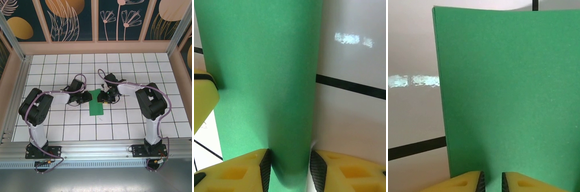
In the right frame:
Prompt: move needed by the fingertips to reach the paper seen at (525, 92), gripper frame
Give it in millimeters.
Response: 14 mm to the right, 31 mm up and 20 mm forward

